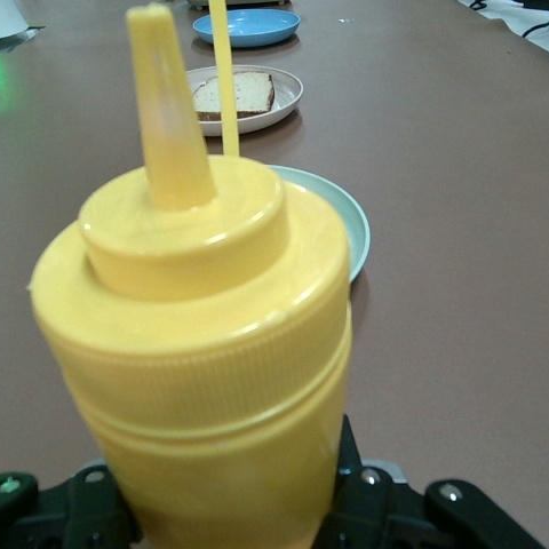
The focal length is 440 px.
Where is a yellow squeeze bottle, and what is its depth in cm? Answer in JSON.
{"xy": [192, 313], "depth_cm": 6.6}
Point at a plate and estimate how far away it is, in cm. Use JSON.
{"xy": [288, 88], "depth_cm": 57.8}
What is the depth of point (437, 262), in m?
0.333
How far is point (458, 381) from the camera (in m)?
0.254
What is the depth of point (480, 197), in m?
0.398
